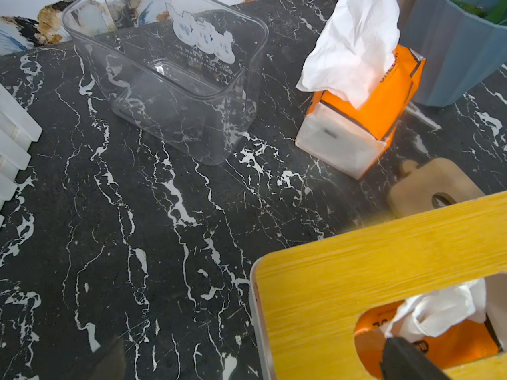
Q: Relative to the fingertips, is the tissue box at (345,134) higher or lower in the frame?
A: Higher
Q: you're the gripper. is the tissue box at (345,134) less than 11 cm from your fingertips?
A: No
